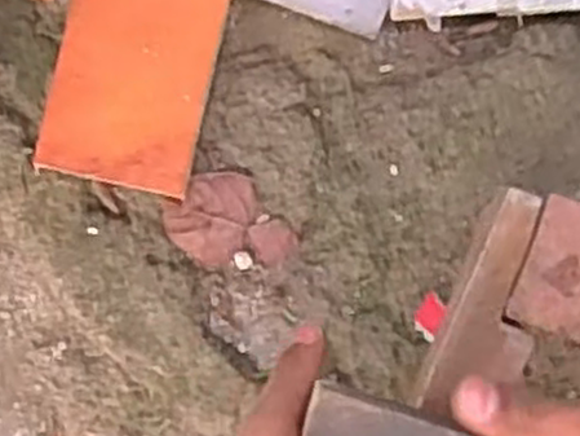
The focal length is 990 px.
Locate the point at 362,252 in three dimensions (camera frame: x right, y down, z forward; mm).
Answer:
(51, 25, 715)

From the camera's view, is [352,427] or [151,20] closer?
[352,427]

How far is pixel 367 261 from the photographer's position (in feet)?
2.35

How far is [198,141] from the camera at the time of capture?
2.360ft

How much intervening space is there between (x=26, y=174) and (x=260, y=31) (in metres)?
0.20

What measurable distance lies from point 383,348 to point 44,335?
0.823 feet

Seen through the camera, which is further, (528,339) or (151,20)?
(151,20)

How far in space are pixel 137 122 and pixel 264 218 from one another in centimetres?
11.6

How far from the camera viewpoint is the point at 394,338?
2.329 feet

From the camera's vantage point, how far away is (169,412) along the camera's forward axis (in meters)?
0.73

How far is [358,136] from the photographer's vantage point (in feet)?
2.36

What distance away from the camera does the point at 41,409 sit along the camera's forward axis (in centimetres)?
74.0

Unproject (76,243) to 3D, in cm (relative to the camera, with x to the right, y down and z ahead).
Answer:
(-15.7, 1.9, 71.7)

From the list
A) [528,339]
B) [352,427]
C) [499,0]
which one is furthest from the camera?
[499,0]

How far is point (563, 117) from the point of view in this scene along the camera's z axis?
2.317 feet

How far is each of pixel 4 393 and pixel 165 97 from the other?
25.9 centimetres

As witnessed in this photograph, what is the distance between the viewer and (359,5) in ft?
2.32

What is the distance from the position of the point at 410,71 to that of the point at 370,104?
0.122 feet

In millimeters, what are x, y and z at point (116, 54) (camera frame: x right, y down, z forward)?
(-126, -119, 708)

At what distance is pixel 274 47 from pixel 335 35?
0.04 meters

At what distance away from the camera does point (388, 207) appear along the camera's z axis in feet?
2.34

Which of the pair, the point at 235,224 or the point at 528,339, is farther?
the point at 235,224

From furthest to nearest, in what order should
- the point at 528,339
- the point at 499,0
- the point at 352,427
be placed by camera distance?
the point at 499,0
the point at 528,339
the point at 352,427
